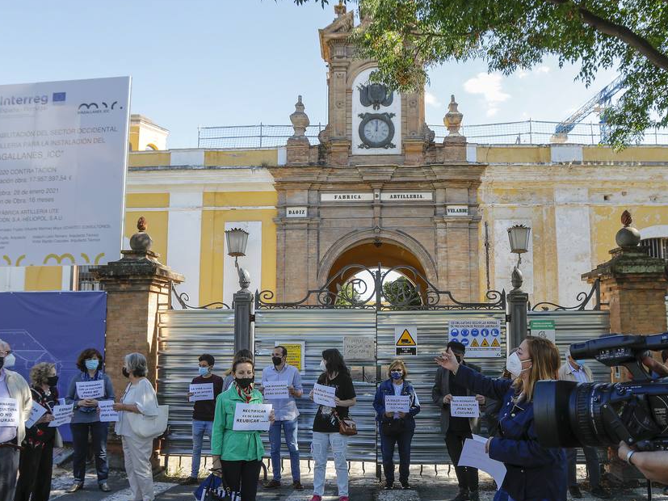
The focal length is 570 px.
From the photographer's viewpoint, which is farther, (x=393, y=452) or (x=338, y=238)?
(x=338, y=238)

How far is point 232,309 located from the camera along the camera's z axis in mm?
10024

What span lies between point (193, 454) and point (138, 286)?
2.94 metres

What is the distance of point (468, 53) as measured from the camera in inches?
386

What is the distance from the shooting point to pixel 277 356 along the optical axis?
8.93 meters

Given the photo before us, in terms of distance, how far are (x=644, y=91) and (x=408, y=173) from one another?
32.9 feet

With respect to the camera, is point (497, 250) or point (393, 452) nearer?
point (393, 452)

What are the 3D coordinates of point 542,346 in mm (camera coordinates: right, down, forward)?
(1558, 716, 4154)

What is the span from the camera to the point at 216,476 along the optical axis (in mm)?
5424

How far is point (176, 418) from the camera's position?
9.62 meters

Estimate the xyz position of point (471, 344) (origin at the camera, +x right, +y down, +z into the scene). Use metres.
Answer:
(2.30, 1.58, 9.36)

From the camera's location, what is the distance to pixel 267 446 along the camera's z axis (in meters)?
9.51

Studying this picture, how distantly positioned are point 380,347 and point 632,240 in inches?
178

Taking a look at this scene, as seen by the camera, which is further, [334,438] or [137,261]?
[137,261]

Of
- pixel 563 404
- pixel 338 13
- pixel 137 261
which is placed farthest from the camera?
pixel 338 13

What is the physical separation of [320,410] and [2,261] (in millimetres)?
7046

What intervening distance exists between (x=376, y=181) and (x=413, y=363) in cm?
1027

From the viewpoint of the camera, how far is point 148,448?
24.3ft

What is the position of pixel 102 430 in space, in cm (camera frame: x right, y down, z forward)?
(-337, 264, 841)

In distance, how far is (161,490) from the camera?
8.16 metres

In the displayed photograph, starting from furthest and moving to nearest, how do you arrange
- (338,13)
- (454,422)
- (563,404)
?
(338,13)
(454,422)
(563,404)

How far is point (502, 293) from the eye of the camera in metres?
9.90

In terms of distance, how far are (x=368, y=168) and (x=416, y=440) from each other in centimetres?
1140
